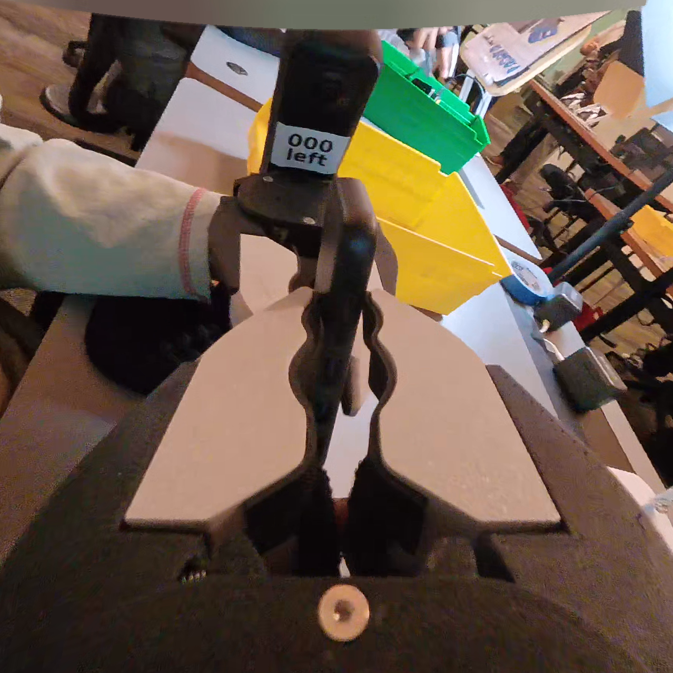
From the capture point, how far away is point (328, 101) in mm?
199

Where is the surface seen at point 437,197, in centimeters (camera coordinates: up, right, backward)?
(21.0, 15.2, -62.1)

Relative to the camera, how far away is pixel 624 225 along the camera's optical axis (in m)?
0.849

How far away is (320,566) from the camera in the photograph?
0.257m

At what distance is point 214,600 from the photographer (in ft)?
0.172

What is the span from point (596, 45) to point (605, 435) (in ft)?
12.849

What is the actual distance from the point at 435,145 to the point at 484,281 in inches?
18.09

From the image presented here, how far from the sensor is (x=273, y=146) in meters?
0.226

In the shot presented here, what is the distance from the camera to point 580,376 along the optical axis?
595 mm

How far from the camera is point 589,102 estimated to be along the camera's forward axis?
2.651 m

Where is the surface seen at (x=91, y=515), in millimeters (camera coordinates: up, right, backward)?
(-27, -37, -66)

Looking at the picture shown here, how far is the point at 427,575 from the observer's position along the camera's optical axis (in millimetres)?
58

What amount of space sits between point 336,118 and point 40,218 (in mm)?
201

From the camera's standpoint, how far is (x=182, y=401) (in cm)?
8.6

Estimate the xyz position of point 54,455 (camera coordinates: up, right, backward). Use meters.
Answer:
(-0.065, -0.156, -0.241)
